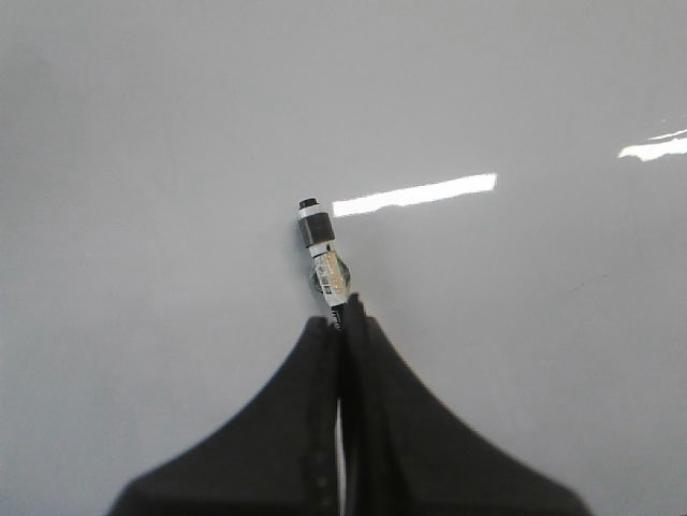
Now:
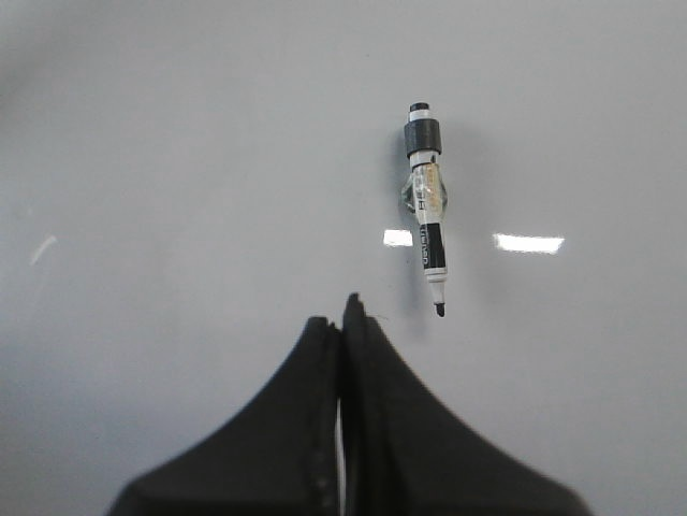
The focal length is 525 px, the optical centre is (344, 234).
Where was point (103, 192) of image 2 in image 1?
[37, 339]
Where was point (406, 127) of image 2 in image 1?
[299, 222]
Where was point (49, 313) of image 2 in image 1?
[16, 459]
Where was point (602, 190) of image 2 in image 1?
[478, 235]
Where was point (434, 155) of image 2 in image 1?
[328, 244]
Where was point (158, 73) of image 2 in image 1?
[61, 217]
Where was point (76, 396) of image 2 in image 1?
out of view
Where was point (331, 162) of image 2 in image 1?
[241, 263]
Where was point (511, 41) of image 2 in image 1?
[376, 119]
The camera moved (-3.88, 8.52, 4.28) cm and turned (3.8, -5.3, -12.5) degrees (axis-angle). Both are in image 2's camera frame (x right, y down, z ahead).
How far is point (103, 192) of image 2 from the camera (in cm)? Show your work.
Match in image 1: (37, 339)
Lens distortion: small
With the camera's turn undone = (37, 339) rotated by (-3.8, 5.3, 12.5) degrees = (78, 308)
Parallax in y = 308 - 192 = 116 px
Pixels from centre = 308 - 234 = 74 px
Depth = (focal length * move down - pixels from centre * move ahead) / parallax = (525 * 8.52 - 74 * 4.28) / 116 = (4473 - 316.72) / 116 = 4156.28 / 116 = 35.8 cm
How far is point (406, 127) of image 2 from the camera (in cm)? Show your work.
Match in image 1: (299, 222)
Lens distortion: small
With the camera's turn undone = (299, 222) rotated by (-3.8, 5.3, 12.5) degrees = (347, 252)
Parallax in y = 252 - 127 = 125 px
Pixels from centre = 252 - 234 = 18 px
Depth = (focal length * move down - pixels from centre * move ahead) / parallax = (525 * 8.52 - 18 * 4.28) / 125 = (4473 - 77.04) / 125 = 4395.96 / 125 = 35.2 cm
